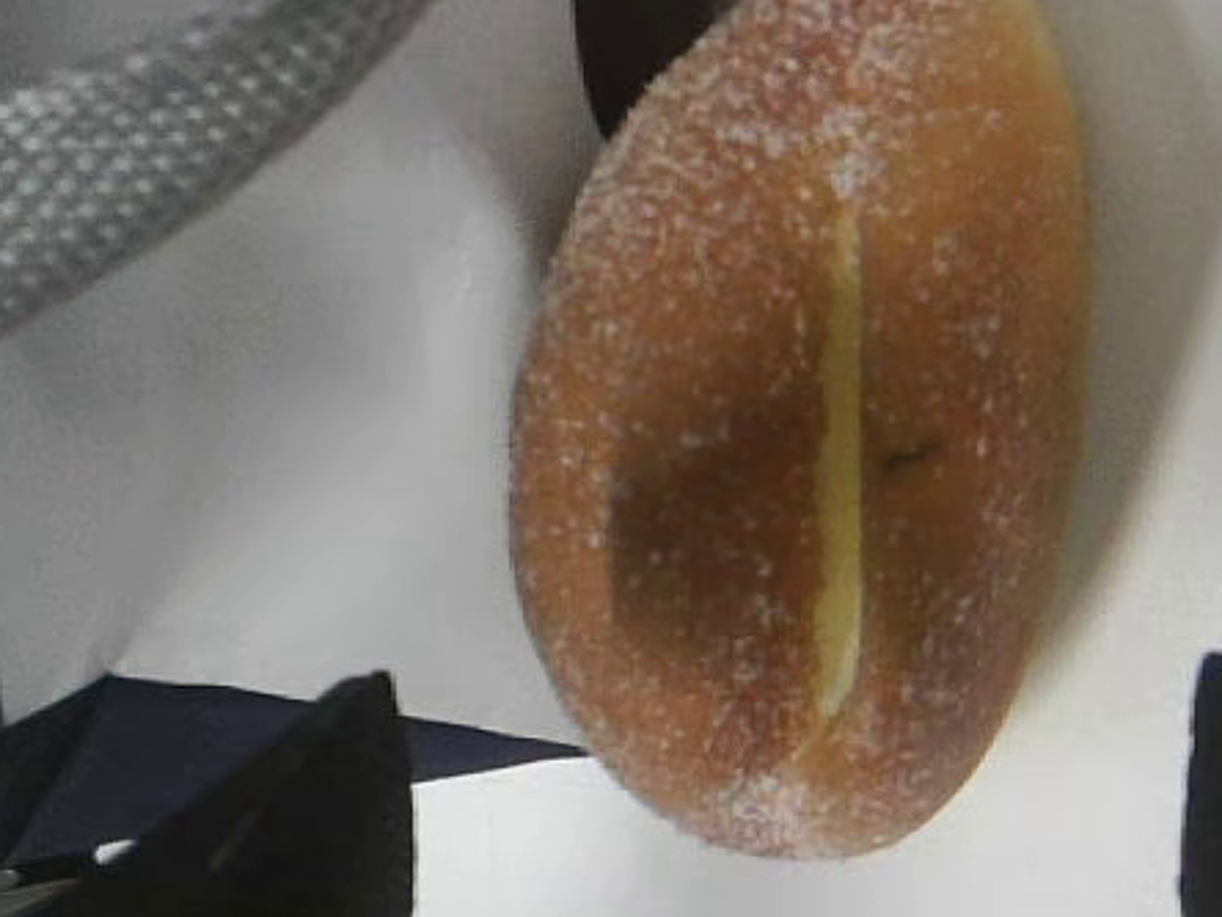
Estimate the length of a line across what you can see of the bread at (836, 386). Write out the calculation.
Physical size ≈ 6.3 cm
Endpoints: (525, 367), (1080, 402)
Size in pixels = sqrt((1080 - 525)^2 + (402 - 367)^2) = 556 px
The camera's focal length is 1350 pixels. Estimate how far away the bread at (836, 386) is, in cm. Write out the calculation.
Distance = focal length * physical size / size in pixels = 1350 * 6.3 / 556 = 15.3 cm
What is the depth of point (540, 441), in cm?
15.3
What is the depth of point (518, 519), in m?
0.159
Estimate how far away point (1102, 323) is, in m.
0.178
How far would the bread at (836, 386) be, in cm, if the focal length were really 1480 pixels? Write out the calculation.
Distance = focal length * physical size / size in pixels = 1480 * 6.3 / 556 = 16.8 cm
